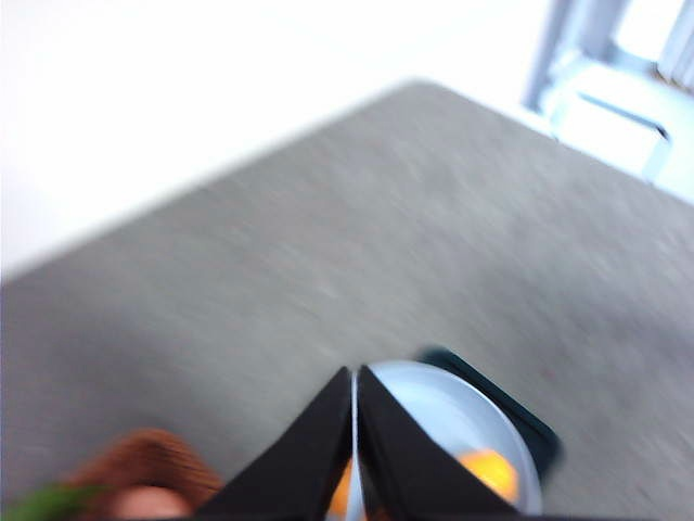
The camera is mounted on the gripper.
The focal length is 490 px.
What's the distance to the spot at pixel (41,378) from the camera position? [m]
Estimated at 0.504 m.
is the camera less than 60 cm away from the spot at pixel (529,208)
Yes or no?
no
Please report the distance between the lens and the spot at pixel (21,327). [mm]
It's about 544 mm away.
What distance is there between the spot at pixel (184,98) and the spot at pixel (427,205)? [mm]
That's roughly 374 mm.
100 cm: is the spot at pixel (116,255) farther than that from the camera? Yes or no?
no
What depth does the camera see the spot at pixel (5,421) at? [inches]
Estimated at 18.4 in.
